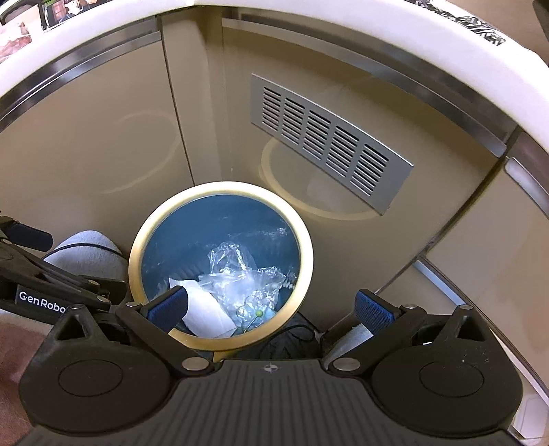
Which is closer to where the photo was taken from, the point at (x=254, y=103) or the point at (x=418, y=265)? the point at (x=418, y=265)
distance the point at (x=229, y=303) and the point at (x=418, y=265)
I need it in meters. 0.352 m
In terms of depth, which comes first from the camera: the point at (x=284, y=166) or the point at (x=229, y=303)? the point at (x=284, y=166)
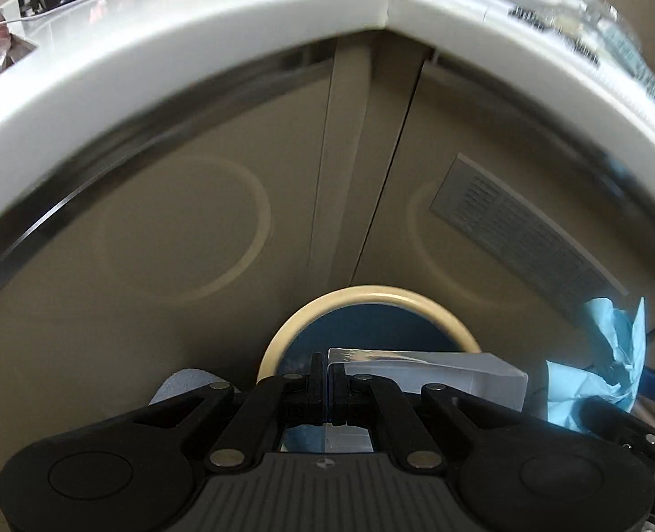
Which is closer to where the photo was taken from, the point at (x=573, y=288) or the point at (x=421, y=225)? the point at (x=573, y=288)
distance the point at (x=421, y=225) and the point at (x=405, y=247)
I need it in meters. 0.052 m
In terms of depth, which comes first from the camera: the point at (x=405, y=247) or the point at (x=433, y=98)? the point at (x=433, y=98)
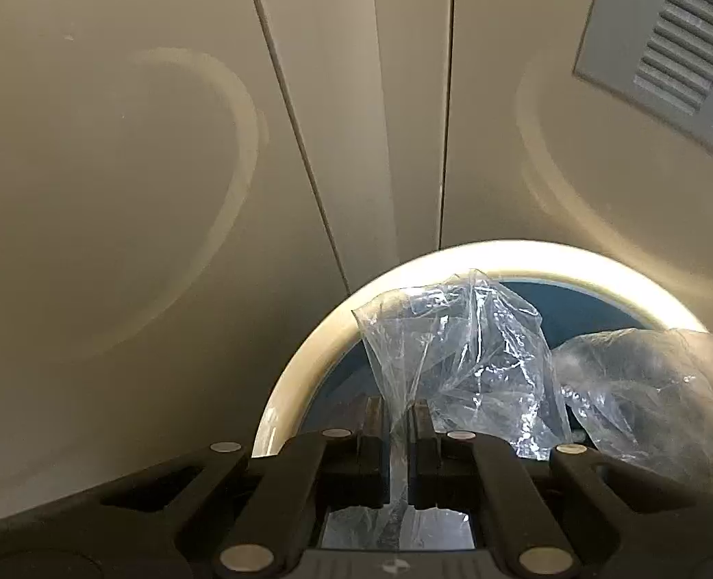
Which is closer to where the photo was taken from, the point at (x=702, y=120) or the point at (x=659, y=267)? the point at (x=702, y=120)
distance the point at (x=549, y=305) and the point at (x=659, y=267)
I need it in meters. 0.072 m
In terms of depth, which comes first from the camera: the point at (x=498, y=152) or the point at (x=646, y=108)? the point at (x=646, y=108)
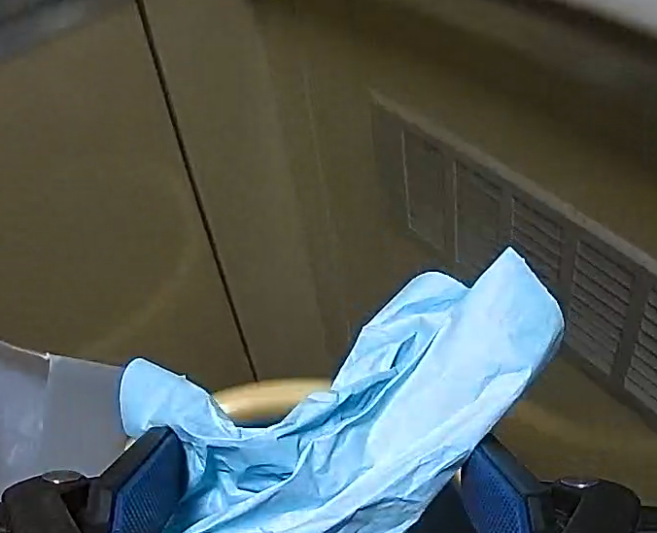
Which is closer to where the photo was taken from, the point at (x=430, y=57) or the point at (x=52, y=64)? the point at (x=430, y=57)
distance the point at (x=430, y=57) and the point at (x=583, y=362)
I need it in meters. 0.155 m
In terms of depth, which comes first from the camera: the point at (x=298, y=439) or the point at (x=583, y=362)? the point at (x=298, y=439)
